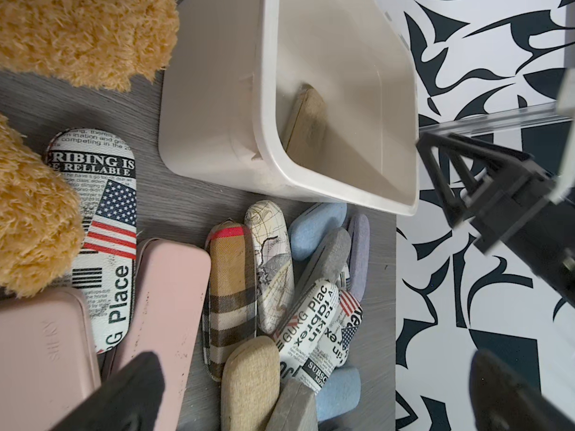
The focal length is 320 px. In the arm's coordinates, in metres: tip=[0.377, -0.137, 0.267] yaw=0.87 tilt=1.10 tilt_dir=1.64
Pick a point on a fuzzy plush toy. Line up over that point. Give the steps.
Fuzzy plush toy: pixel (22, 0)
Going straight down, the gripper lands at: (61, 312)
Offset right in the image ~ -0.056 m
Offset up in the image ~ 0.145 m
Image right, in the arm's axes = (cos(yaw), sin(yaw)) = (cos(0.87), sin(0.87)) = (0.645, 0.764)
Image up, in the arm's axes = (-sin(yaw), cos(yaw)) = (-0.764, 0.645)
Move = offset right * image right + offset up * image up = -0.056 * (0.645, 0.764) + 0.145 * (-0.764, 0.645) = (-0.147, 0.051) m
New position = tip + move = (0.377, -0.137) + (-0.147, 0.051) = (0.230, -0.086) m
Distance to move = sqrt((-0.147)**2 + 0.051**2) = 0.156 m
Lined up before the move (within 0.02 m)? 0.156 >= 0.02, so no
